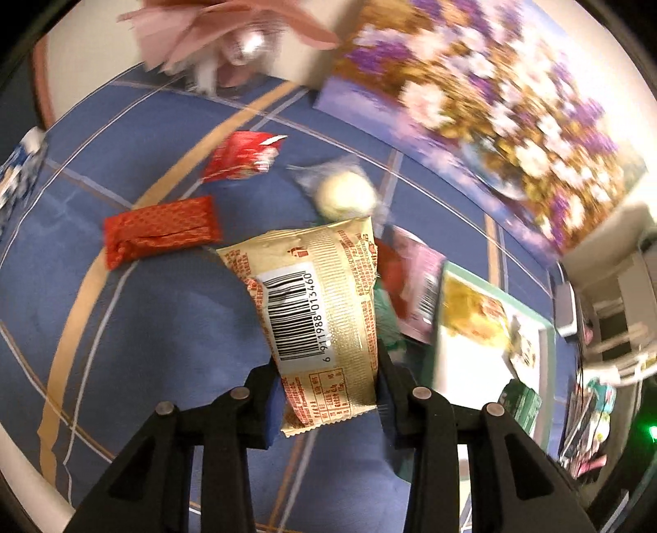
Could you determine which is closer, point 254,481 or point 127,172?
point 254,481

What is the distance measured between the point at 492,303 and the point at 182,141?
46.3cm

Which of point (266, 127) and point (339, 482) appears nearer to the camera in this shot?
point (339, 482)

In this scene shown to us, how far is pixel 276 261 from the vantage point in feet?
0.293

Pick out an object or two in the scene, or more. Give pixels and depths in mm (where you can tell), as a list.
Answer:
- red wrapped bar (160,234): 206 mm
- gold snack packet (320,303): 90 mm
- red packet (242,156): 232 mm
- blue tablecloth (164,327): 200 mm
- clear-wrapped pale round snack (345,192)

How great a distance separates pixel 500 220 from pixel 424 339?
0.326m

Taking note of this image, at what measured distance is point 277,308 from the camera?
0.090 metres

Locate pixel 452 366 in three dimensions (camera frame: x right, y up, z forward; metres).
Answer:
(0.149, -0.102, 0.260)

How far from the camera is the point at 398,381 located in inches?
3.36

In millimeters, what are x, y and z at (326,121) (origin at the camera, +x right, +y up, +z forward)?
(-1, 261, 352)

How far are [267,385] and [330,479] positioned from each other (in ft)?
0.632

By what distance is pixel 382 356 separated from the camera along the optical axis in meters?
0.102

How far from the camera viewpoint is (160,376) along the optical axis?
0.591 ft

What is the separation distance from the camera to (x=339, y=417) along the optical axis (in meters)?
0.099

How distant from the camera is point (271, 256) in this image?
0.089m

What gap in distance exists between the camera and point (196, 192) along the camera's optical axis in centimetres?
25.4

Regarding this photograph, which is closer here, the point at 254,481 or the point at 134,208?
the point at 254,481

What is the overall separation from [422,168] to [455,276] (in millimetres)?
209
